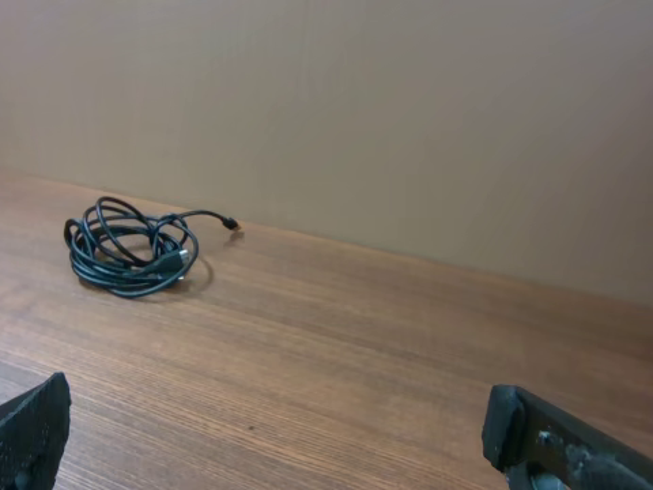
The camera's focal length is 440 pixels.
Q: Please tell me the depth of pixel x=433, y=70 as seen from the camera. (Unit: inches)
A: Close to 22 inches.
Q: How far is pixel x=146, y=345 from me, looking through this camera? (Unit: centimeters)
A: About 38 centimeters from the camera.
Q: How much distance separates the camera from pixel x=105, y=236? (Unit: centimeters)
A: Close to 50 centimeters.
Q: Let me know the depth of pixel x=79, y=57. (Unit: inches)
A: 25 inches.
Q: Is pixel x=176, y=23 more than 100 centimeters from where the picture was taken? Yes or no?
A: no
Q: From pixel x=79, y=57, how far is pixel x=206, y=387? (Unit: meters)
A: Somewhere around 0.57 meters.
